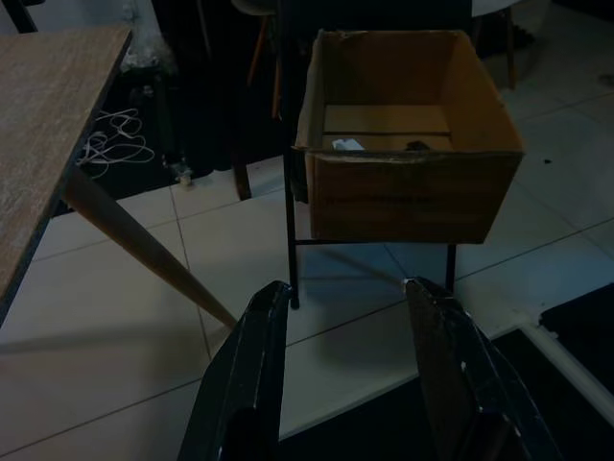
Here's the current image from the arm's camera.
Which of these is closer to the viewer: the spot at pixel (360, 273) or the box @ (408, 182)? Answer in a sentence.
I'd say the box @ (408, 182).

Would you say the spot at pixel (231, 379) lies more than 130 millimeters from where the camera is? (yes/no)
no

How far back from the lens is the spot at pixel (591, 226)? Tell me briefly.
Somewhere near 1163 millimeters.

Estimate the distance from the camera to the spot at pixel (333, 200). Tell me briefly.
About 572 millimeters from the camera.

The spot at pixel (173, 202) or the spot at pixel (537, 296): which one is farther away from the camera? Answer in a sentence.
That would be the spot at pixel (173, 202).

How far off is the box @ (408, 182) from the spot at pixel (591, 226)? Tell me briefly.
Roughly 936 millimeters in a straight line.

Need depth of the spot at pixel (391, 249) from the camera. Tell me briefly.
Around 1102 millimeters.

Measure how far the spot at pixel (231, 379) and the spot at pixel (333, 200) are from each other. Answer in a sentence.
It comes to 510 millimeters.

